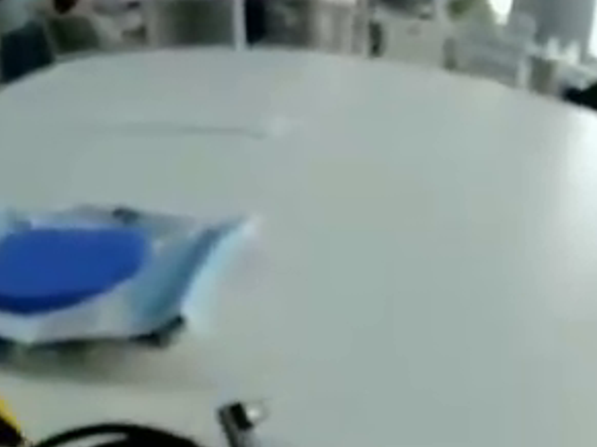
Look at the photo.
Please give distance of the spot at pixel 42,160 from the spot at pixel 263,271. Report lengths in centimeters. Answer: 29 cm
Quick one: the spot at pixel 42,160 or the spot at pixel 263,271, which is farther out from the camera? Answer: The spot at pixel 42,160
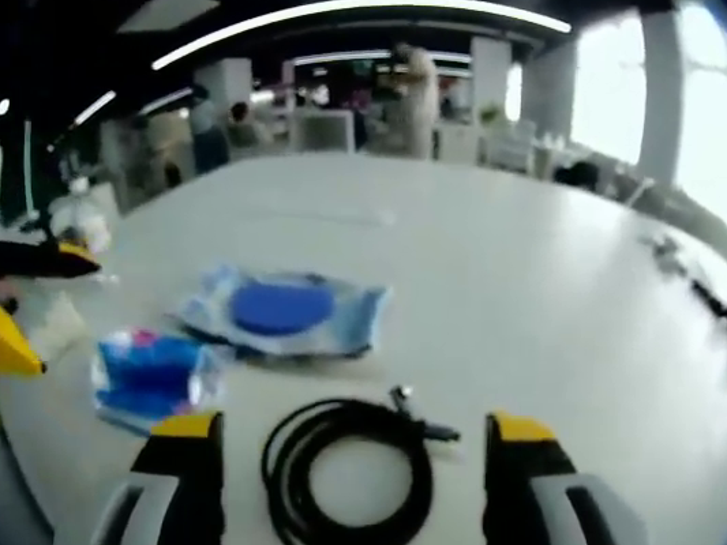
Please give distance of the spot at pixel 318,499 from the spot at pixel 338,266. Report lengths in centimeters. Answer: 27 cm
Quick one: the spot at pixel 318,499 or the spot at pixel 199,184, which is farther out from the camera? Answer: The spot at pixel 199,184
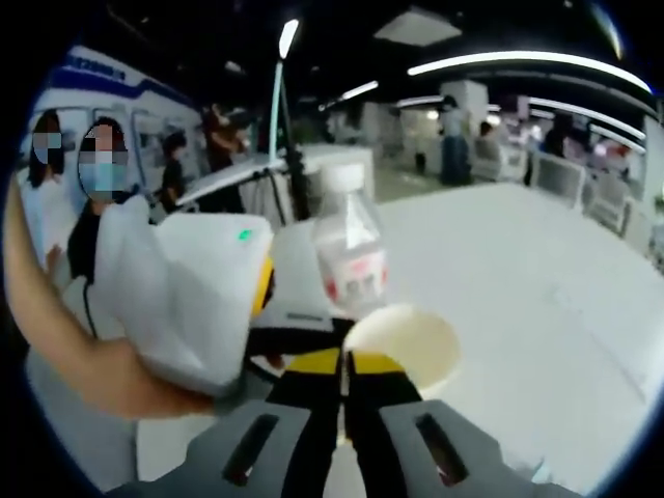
Please give distance of the spot at pixel 379,370 from the spot at pixel 383,277. Report lengths in centimeters. Answer: 10 cm
Quick one: the spot at pixel 416,99 or the spot at pixel 397,190, which is farther out from the camera? Answer: The spot at pixel 416,99
